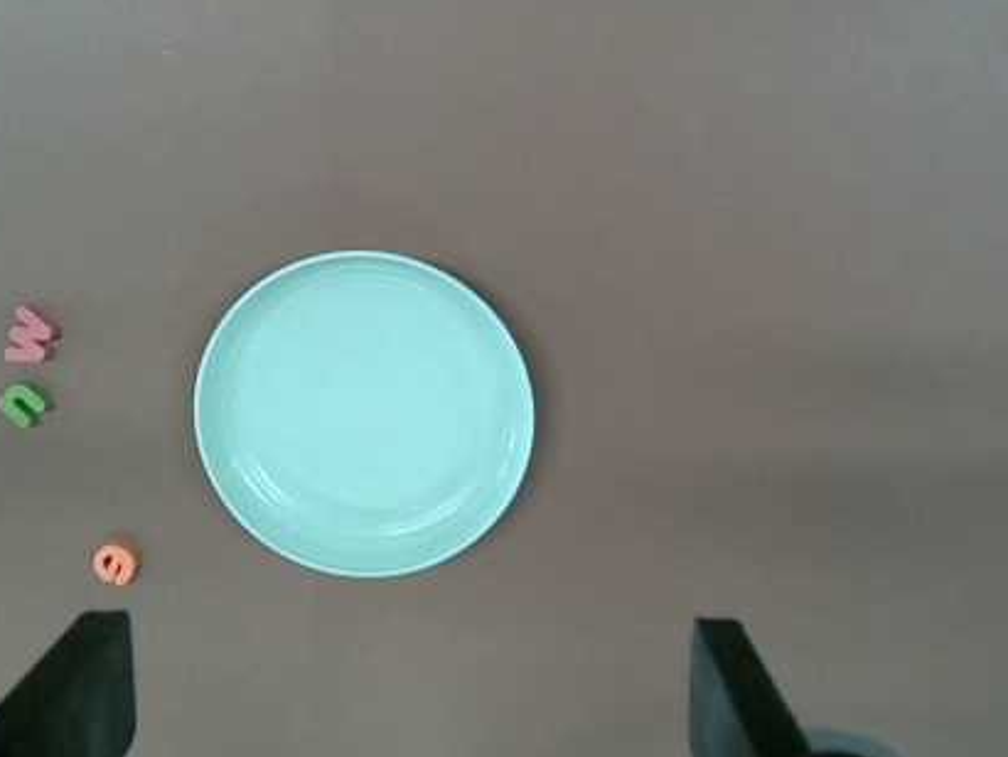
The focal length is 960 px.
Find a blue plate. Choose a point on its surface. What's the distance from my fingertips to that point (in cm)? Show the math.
Where the fingertips would meet: at (420, 640), depth ≈ 16.4 cm
Blue plate: at (365, 419), depth ≈ 57.7 cm
Ahead = object depth − fingertip depth = 57.7 − 16.4 = 41.3 cm
Right of the fingertips ≈ -6.1 cm
Down from the fingertips ≈ 1.6 cm
Straight-line distance = √(ahead² + right² + down²) = √(41.3² + (-6.1)² + 1.6²) = 41.8 cm
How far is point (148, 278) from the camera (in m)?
0.571
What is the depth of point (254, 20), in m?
0.541
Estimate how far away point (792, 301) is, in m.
0.559
